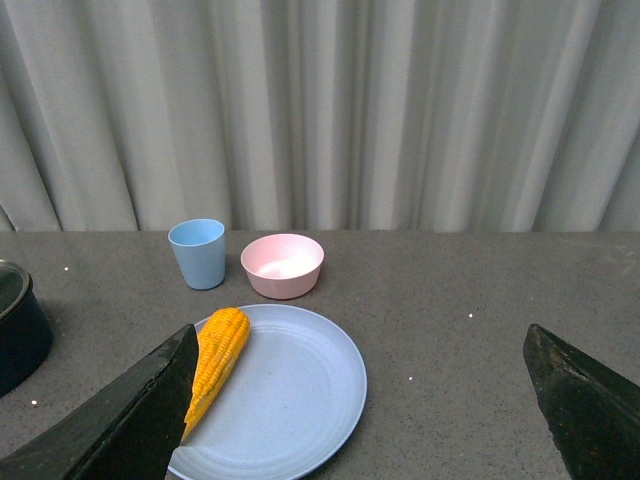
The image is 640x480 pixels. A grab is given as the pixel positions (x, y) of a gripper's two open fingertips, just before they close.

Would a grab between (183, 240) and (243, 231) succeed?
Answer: No

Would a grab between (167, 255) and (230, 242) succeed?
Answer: Yes

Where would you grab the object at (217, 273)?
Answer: [[166, 253], [231, 242]]

